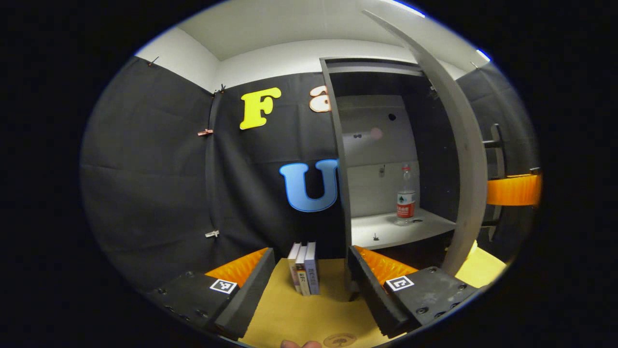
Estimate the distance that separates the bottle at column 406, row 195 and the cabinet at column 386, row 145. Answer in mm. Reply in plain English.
I get 284mm.

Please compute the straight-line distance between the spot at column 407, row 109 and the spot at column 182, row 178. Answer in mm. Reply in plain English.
Somewhere around 1219mm.

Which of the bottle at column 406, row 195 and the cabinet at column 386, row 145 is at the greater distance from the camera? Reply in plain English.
That's the cabinet.

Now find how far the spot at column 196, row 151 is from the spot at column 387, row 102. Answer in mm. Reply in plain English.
About 1100mm apart.

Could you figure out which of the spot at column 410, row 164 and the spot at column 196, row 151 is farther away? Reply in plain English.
The more distant is the spot at column 196, row 151.

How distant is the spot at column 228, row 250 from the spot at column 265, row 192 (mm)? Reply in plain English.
Around 571mm.

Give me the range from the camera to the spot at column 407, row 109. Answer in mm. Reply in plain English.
It's about 557mm away.

